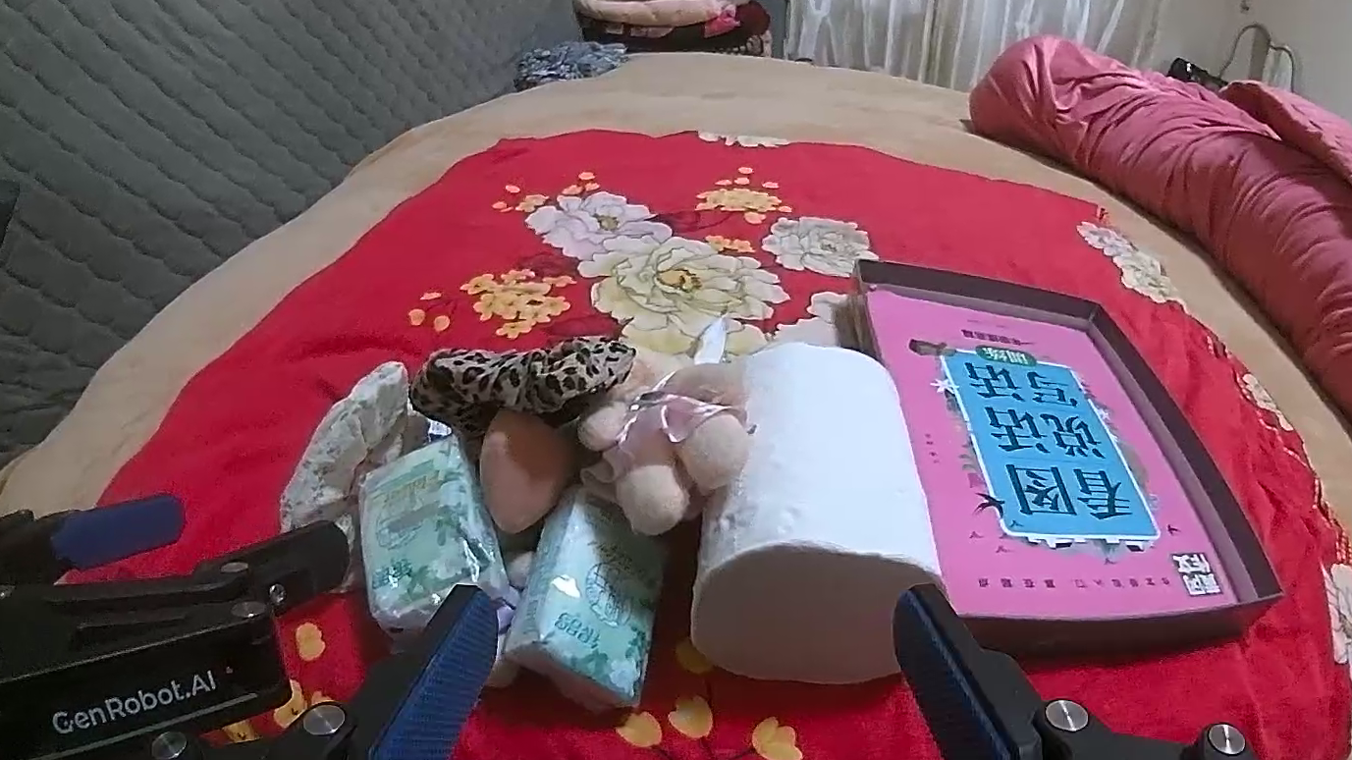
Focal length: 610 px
From the camera's view, which way should the slimmer tissue pack not be slid if it is meant to get closer to the white paper roll sideways: right or left?

left

Interpolating halfway from the slimmer tissue pack toward the white paper roll, is the new point to the left or right of where you started?

right

If the image were displayed upside down on a monitor, which of the slimmer tissue pack or the pink plush toy would a viewer see further up the screen?

the slimmer tissue pack

